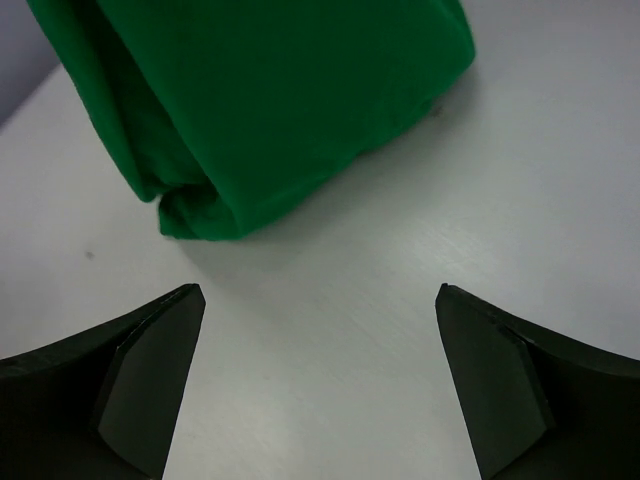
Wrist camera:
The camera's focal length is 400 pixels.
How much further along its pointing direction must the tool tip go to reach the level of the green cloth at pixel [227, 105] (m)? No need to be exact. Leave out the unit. 0.13
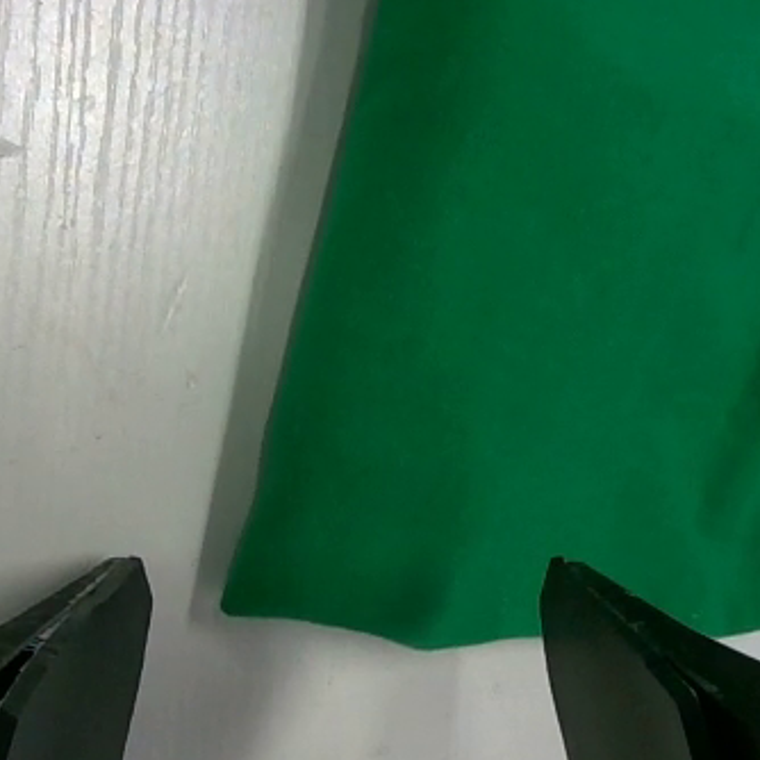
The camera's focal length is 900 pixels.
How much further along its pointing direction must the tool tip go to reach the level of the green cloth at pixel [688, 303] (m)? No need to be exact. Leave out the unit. 0.08
